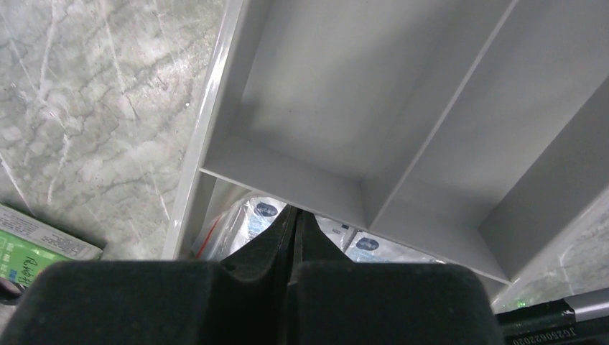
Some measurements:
Give me the range from the camera to the grey divided tray at (323, 108).
(a) 132 millimeters (b) 89 millimeters
a
how much further back is point (529, 126) compared to point (461, 43)
(a) 92 millimeters (b) 42 millimeters (c) 62 millimeters (d) 28 millimeters
d
Between the grey divided tray at (323, 108) and point (332, 125), what's the distance?
9 millimeters
Depth reading at point (541, 180)?
(a) 286 millimeters (b) 132 millimeters
b
I want to know how far point (369, 211) is from the camera.
(a) 69 millimeters (b) 122 millimeters
b
